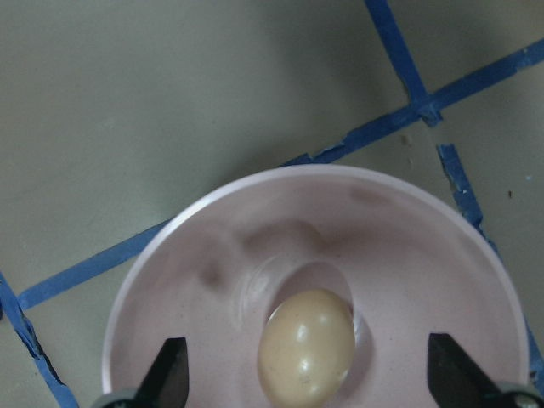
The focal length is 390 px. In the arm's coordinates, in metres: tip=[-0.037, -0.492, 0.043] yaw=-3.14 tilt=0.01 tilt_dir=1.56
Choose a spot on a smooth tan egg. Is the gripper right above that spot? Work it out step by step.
Smooth tan egg: at (306, 341)
Going straight down, the gripper lands at: (303, 335)
Offset right in the image ≈ 0.001 m
Offset up in the image ≈ -0.002 m
Image right, in the arm's axes = (cos(yaw), sin(yaw)) = (cos(-3.14), sin(-3.14)) = (-1.000, -0.002)
Image up, in the arm's axes = (-sin(yaw), cos(yaw)) = (0.002, -1.000)
Move = offset right × image right + offset up × image up = 0.001 × (-1.000, -0.002) + (-0.002) × (0.002, -1.000) = (-0.001, 0.002) m
Goal = tip + move = (-0.037, -0.492) + (-0.001, 0.002) = (-0.038, -0.490) m
Distance to move = √((-0.001)² + 0.002²) = 0.002 m
Lined up (within 0.02 m)? 0.002 < 0.02, so yes
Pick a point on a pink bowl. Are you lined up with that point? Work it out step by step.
Pink bowl: at (196, 246)
Going straight down, the gripper lands at: (303, 335)
Offset right in the image ≈ -0.045 m
Offset up in the image ≈ 0.040 m
Image right, in the arm's axes = (cos(yaw), sin(yaw)) = (cos(-3.14), sin(-3.14)) = (-1.000, -0.002)
Image up, in the arm's axes = (-sin(yaw), cos(yaw)) = (0.002, -1.000)
Move = offset right × image right + offset up × image up = -0.045 × (-1.000, -0.002) + 0.040 × (0.002, -1.000) = (0.045, -0.040) m
Goal = tip + move = (-0.037, -0.492) + (0.045, -0.040) = (0.008, -0.532) m
Distance to move = √(0.045² + (-0.040)²) = 0.060 m
Lined up (within 0.02 m)? 0.060 ≥ 0.02, so no
